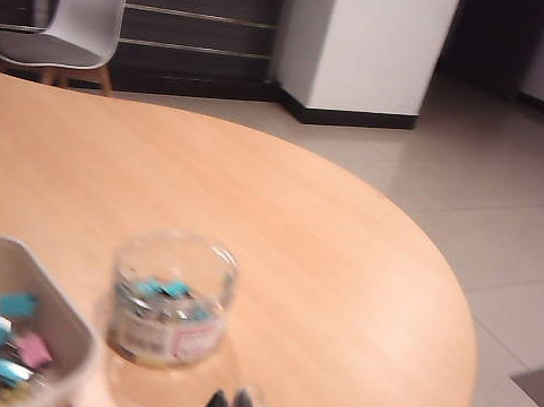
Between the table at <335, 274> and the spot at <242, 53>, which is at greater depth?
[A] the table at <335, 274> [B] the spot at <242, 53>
[B]
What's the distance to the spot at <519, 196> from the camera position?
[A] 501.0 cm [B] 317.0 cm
[B]
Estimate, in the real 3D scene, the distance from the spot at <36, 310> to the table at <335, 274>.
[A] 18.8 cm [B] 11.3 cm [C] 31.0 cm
[C]
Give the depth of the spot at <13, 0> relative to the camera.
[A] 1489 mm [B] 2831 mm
[B]
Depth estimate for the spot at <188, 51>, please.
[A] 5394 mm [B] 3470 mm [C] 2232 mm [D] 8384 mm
[B]
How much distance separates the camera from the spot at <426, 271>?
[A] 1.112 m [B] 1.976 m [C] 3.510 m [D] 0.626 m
[D]
